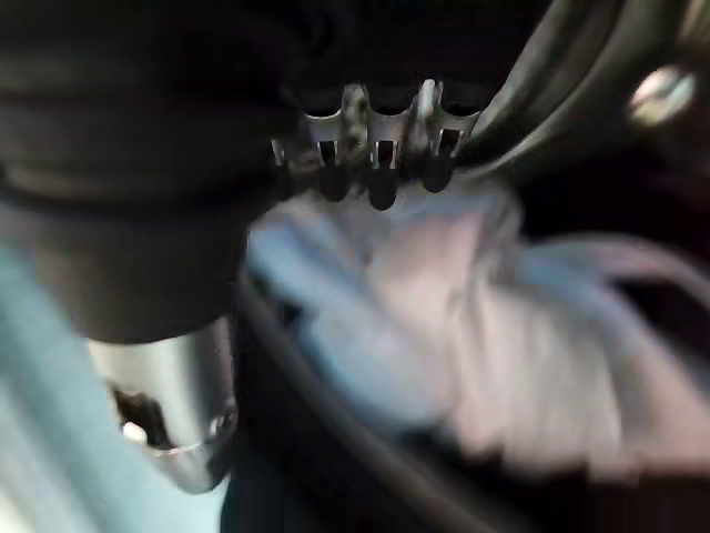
what's the real distance the point at column 155, row 428 to the point at column 621, row 89
a: 39.9 centimetres
b: 132.9 centimetres
c: 21.9 centimetres
d: 72.9 centimetres
Answer: c
Range to the point at column 127, row 340?
a: 3.3 centimetres
b: 6.7 centimetres
Answer: b
What depth does the camera see the point at column 621, row 89 at?
a: 23.9 centimetres
b: 10.1 centimetres
c: 15.5 centimetres
d: 6.5 centimetres
Answer: c
